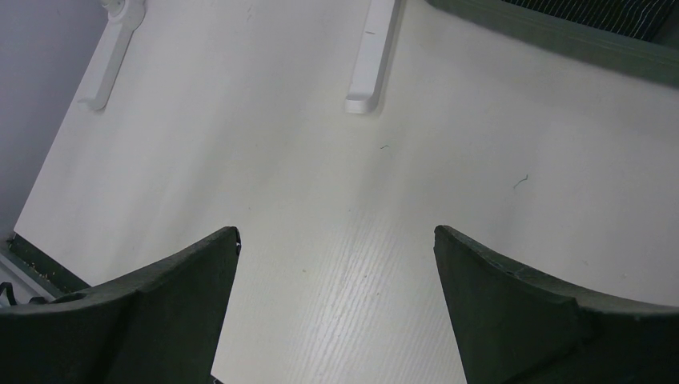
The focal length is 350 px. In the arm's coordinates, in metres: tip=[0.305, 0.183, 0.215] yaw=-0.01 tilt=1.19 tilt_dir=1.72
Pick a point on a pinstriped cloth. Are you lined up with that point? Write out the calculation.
Pinstriped cloth: at (630, 18)
Spot straight below the gripper: (415, 263)
Offset right in the image ≈ 0.191 m
Offset up in the image ≈ 0.186 m
Image right, in the arm's axes = (cos(yaw), sin(yaw)) = (cos(-0.01), sin(-0.01)) = (1.000, -0.010)
Image up, in the arm's axes = (-sin(yaw), cos(yaw)) = (0.010, 1.000)
Move = offset right · image right + offset up · image up = 0.191 · (1.000, -0.010) + 0.186 · (0.010, 1.000) = (0.193, 0.184) m
Target = tip + move = (0.305, 0.183) + (0.193, 0.184) = (0.498, 0.367) m
Length of the move = √(0.193² + 0.184²) = 0.267 m
Lined up (within 0.02 m)? 0.267 ≥ 0.02, so no
